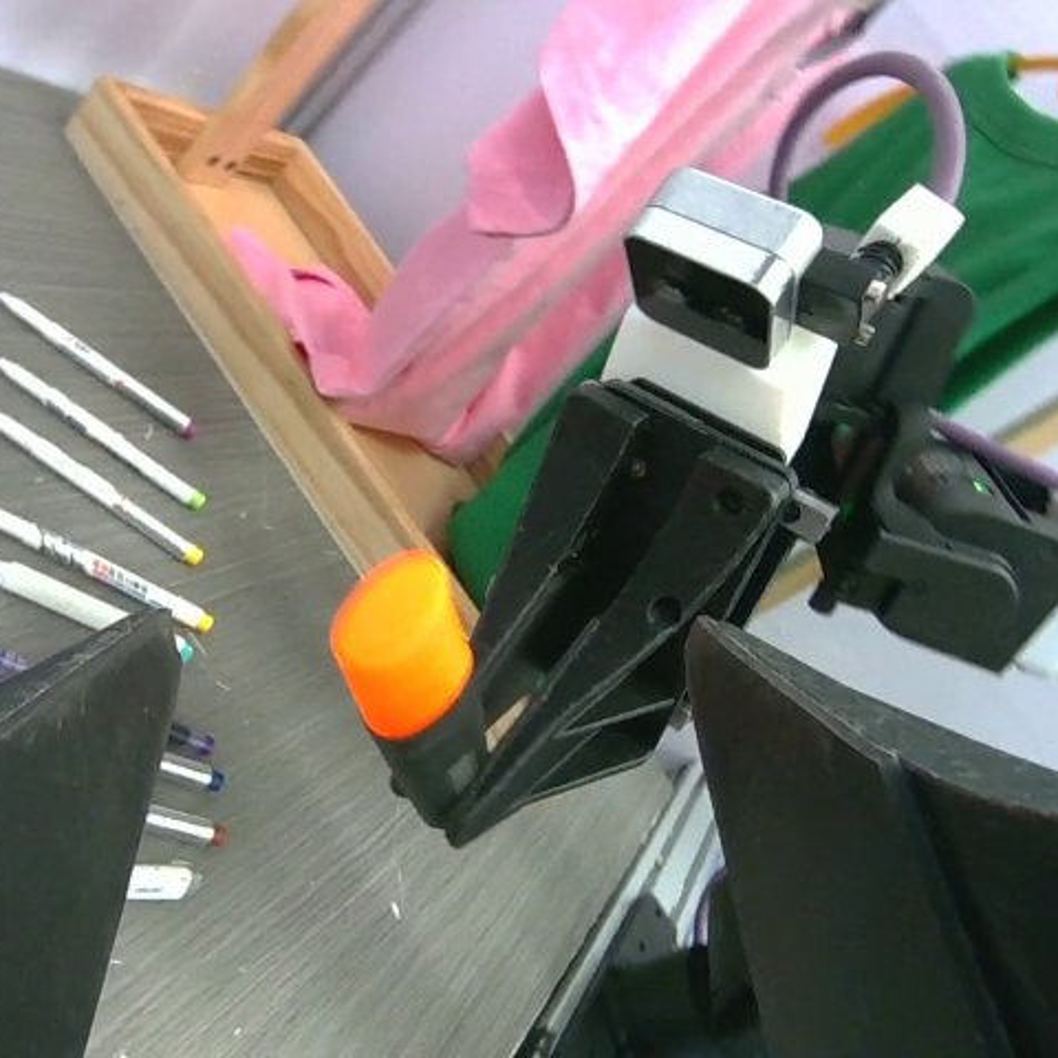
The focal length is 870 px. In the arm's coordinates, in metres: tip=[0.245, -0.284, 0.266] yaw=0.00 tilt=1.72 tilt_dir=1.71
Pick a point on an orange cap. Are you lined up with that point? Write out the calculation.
Orange cap: pixel (402, 649)
Going straight down, the gripper lands at: (390, 661)
Gap right in the picture ~ 0.002 m
Gap up in the picture ~ 0.003 m
Picture right, in the arm's axes = (cos(yaw), sin(yaw)) = (cos(0.00), sin(0.00)) = (1.000, 0.000)
Picture up, in the arm's axes = (-sin(yaw), cos(yaw)) = (0.000, 1.000)
Move = gap right * picture right + gap up * picture up = 0.002 * (1.000, 0.000) + 0.003 * (0.000, 1.000) = (0.002, 0.003) m
New position = tip + move = (0.245, -0.284) + (0.002, 0.003) = (0.247, -0.281) m
Distance to move = sqrt(0.002**2 + 0.003**2) = 0.004 m
Lined up (within 0.02 m)? 0.004 < 0.02, so yes
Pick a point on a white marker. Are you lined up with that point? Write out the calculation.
White marker: pixel (42, 325)
Going straight down, the gripper lands at: (390, 661)
Gap right in the picture ~ -0.089 m
Gap up in the picture ~ 0.339 m
Picture right, in the arm's axes = (cos(yaw), sin(yaw)) = (cos(0.00), sin(0.00)) = (1.000, 0.000)
Picture up, in the arm's axes = (-sin(yaw), cos(yaw)) = (0.000, 1.000)
Move = gap right * picture right + gap up * picture up = -0.089 * (1.000, 0.000) + 0.339 * (0.000, 1.000) = (-0.089, 0.339) m
New position = tip + move = (0.245, -0.284) + (-0.089, 0.339) = (0.156, 0.055) m
Distance to move = sqrt((-0.089)**2 + 0.339**2) = 0.350 m
Lined up (within 0.02 m)? 0.350 >= 0.02, so no
